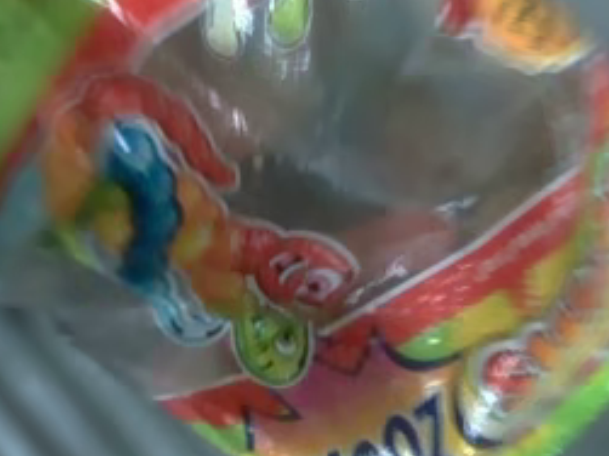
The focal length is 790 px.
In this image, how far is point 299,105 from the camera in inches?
6.75

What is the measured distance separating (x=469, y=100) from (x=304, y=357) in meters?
0.07

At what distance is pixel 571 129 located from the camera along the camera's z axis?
16.6 cm

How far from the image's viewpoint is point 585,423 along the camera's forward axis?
18.4cm

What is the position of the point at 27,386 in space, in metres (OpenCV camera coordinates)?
(-0.063, 0.036, 0.190)

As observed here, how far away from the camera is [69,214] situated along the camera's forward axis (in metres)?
0.17

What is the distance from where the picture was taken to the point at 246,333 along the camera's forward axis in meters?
0.17

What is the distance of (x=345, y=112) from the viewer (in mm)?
172

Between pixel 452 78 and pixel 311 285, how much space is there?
0.06 m

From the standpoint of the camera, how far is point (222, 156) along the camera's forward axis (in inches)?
6.65

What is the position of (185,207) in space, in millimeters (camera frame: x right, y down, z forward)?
(-24, -4, 167)

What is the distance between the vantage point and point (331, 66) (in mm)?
171

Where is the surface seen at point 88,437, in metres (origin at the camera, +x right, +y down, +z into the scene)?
(-0.050, 0.049, 0.192)

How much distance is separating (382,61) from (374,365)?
0.215ft

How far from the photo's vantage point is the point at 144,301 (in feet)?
0.55
